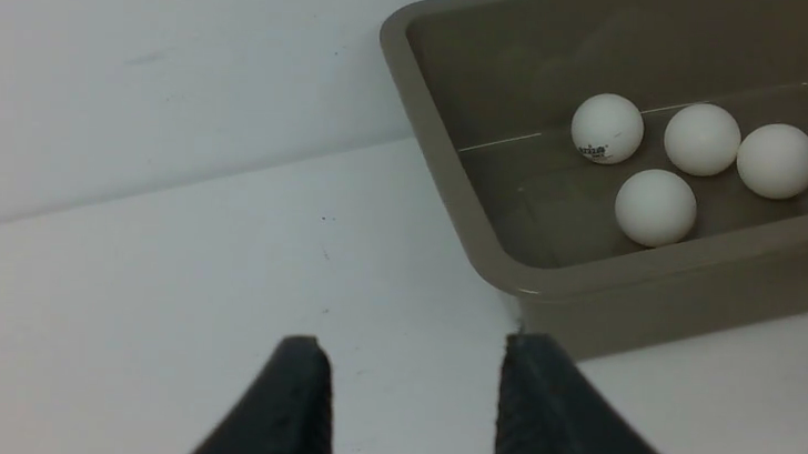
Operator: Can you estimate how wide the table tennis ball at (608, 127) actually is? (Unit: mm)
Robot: 39 mm
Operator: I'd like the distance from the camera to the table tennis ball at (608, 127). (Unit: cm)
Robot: 55.4 cm
